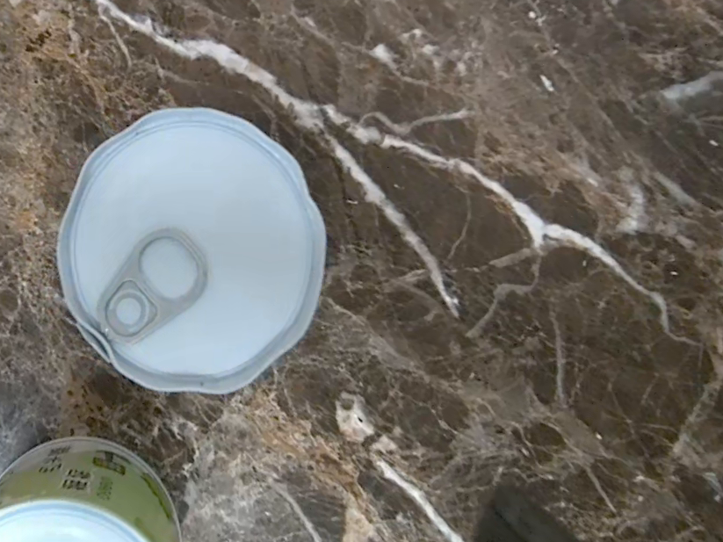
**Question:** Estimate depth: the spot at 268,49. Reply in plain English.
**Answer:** From the lens, the spot at 268,49 is about 23.1 cm away.

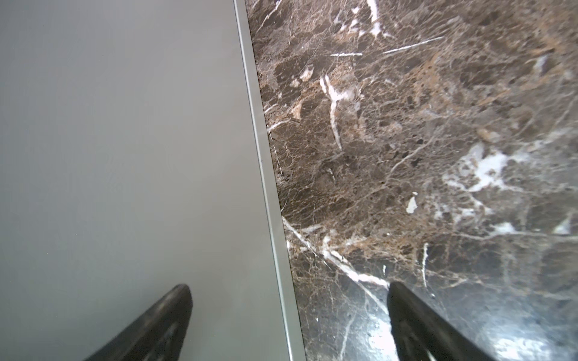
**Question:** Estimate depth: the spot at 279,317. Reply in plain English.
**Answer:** From the lens, the spot at 279,317 is about 16.9 cm away.

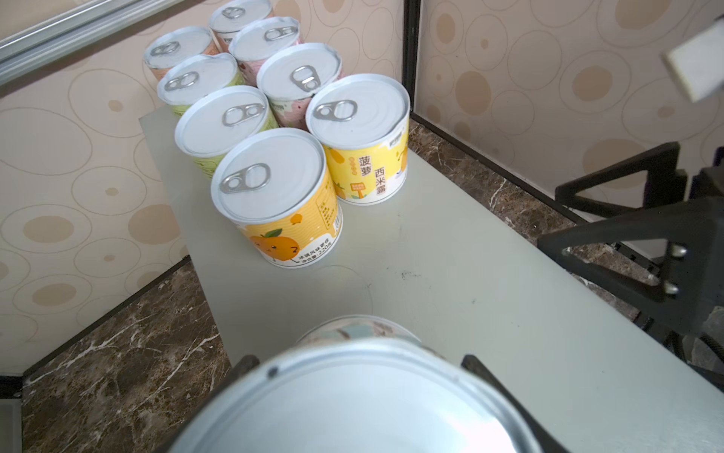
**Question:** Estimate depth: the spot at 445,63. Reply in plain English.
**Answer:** From the lens, the spot at 445,63 is about 67.1 cm away.

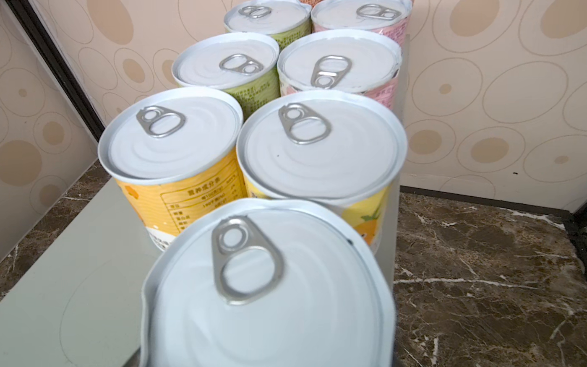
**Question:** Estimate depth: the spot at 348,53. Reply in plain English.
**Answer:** From the lens, the spot at 348,53 is about 18.6 cm away.

